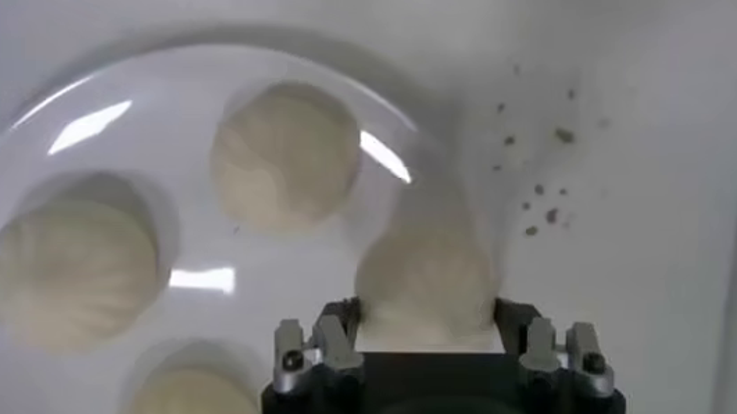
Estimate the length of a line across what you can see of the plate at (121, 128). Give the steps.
True size: about 18.8 cm
Edges: (109, 65), (229, 372)
Size in pixels = sqrt((229 - 109)^2 + (372 - 65)^2) = 330 px
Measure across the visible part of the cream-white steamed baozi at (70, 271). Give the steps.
True size: about 7.4 cm
Edges: (44, 207), (99, 341)
Size in pixels = sqrt((99 - 44)^2 + (341 - 207)^2) = 145 px
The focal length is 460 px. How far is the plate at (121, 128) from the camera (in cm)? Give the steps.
Distance from the camera = focal length * true size / size in pixels = 460 * 18.8 / 330 = 26.2 cm
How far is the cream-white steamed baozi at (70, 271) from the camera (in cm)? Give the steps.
Distance from the camera = focal length * true size / size in pixels = 460 * 7.4 / 145 = 23.5 cm
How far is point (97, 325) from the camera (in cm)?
22.9
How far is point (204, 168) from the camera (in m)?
0.268
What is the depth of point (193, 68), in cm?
25.1
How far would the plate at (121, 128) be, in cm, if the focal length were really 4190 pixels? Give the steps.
Distance from the camera = focal length * true size / size in pixels = 4190 * 18.8 / 330 = 238.7 cm
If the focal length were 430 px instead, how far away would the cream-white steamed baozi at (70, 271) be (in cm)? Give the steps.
Distance from the camera = focal length * true size / size in pixels = 430 * 7.4 / 145 = 21.9 cm
